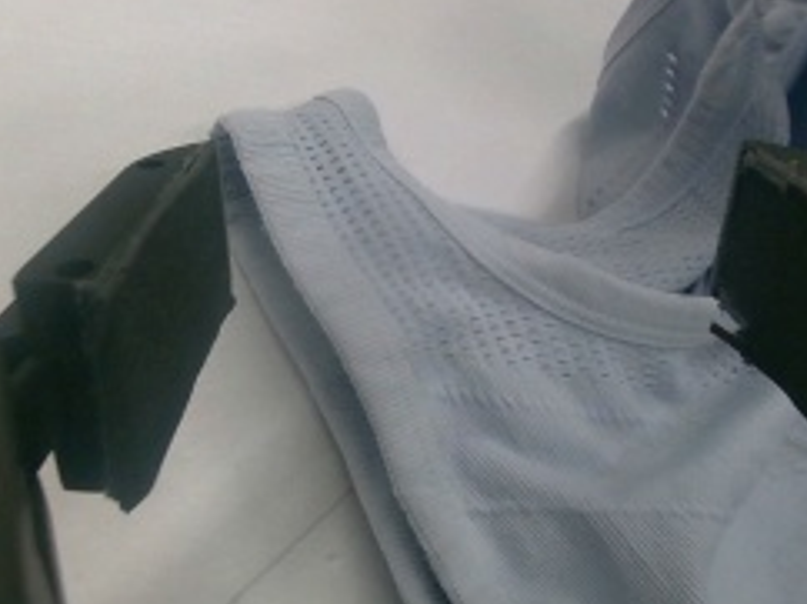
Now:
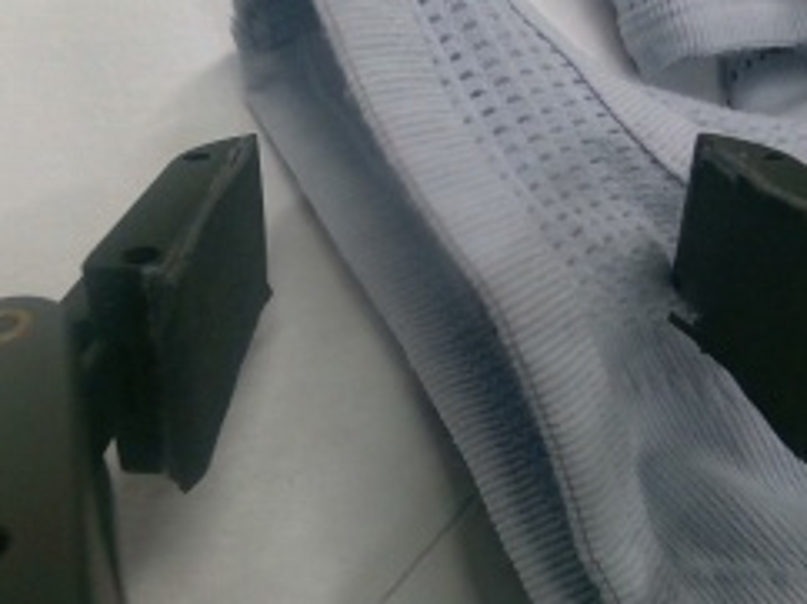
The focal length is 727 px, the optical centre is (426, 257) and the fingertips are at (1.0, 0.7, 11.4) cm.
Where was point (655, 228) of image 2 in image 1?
[471, 299]
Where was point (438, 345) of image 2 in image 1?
[326, 380]
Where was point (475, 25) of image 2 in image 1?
[351, 180]
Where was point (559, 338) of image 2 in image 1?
[384, 364]
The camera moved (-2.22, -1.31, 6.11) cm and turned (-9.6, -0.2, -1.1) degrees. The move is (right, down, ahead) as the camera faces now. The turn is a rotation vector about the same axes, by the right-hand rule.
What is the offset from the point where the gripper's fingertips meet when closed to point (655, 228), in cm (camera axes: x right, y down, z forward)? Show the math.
In image 1: (471, 299)
Lens distortion: small
With the camera's turn undone = (471, 299) rotated by (9.6, 0.2, 1.1) degrees = (474, 178)
Parallax in x = 474 - 655 = -181 px
Pixels from centre = 474 - 426 = 48 px
Depth = (focal length * move right - pixels from centre * move ahead) / parallax = (727 * (-2.22) - 48 * 6.11) / (-181) = (-1613.94 - 293.28) / (-181) = -1907.22 / (-181) = 10.5 cm
Right of the camera = (x - centre x) * depth / focal length = (655 - 426) * 10.5 / 727 = 3.3 cm
Down from the camera = (y - centre y) * depth / focal length = (228 - 257) * 10.5 / 727 = -0.4 cm
From the fingertips = (right, down, depth) - fingertips = (3.3, -0.4, 10.5) - (1.0, 0.7, 11.4) = (2.3, -1.1, -0.9) cm
Between the fingers? maybe
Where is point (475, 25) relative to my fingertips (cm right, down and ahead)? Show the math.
In image 1: (351, 180)
Lens distortion: small
With the camera's turn undone = (351, 180) rotated by (9.6, 0.2, 1.1) degrees = (354, 52)
Parallax in x = 354 - 475 = -121 px
Pixels from centre = 354 - 426 = -72 px
Depth = (focal length * move right - pixels from centre * move ahead) / parallax = (727 * (-2.22) - (-72) * 6.11) / (-121) = (-1613.94 - (-439.92)) / (-121) = -1174.02 / (-121) = 9.7 cm
Right of the camera = (x - centre x) * depth / focal length = (475 - 426) * 9.7 / 727 = 0.7 cm
Down from the camera = (y - centre y) * depth / focal length = (25 - 257) * 9.7 / 727 = -3.1 cm
From the fingertips = (right, down, depth) - fingertips = (0.7, -3.1, 9.7) - (1.0, 0.7, 11.4) = (-0.3, -3.8, -1.7) cm
Between the fingers? no
